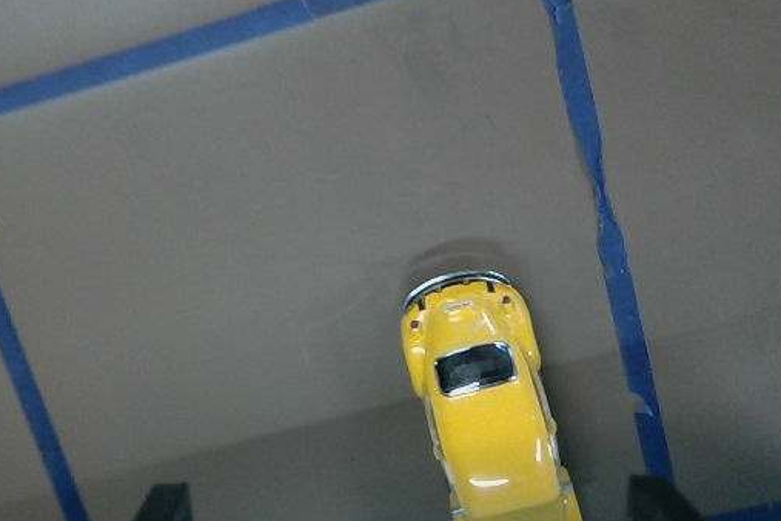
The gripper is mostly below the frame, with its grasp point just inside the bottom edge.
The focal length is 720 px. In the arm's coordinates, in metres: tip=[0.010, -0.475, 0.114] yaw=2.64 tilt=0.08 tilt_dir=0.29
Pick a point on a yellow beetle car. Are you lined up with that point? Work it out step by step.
Yellow beetle car: at (469, 342)
Where the gripper would land: (399, 346)
Offset right in the picture ≈ 0.025 m
Offset up in the picture ≈ 0.005 m
Picture right, in the arm's axes = (cos(yaw), sin(yaw)) = (cos(2.64), sin(2.64)) = (-0.877, 0.481)
Picture up, in the arm's axes = (-sin(yaw), cos(yaw)) = (-0.481, -0.877)
Move = offset right × picture right + offset up × picture up = 0.025 × (-0.877, 0.481) + 0.005 × (-0.481, -0.877) = (-0.024, 0.008) m
New position = tip + move = (0.010, -0.475) + (-0.024, 0.008) = (-0.014, -0.467) m
Distance to move = √((-0.024)² + 0.008²) = 0.025 m
Lined up (within 0.02 m)? 0.025 ≥ 0.02, so no
